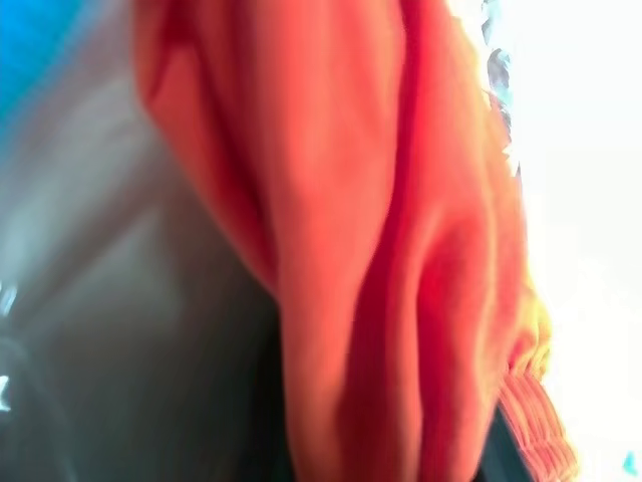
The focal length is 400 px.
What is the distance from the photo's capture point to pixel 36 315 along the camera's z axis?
8.9cm

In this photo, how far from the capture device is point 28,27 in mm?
50

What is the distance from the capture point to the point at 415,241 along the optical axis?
0.061 metres

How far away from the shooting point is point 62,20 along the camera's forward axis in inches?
2.08
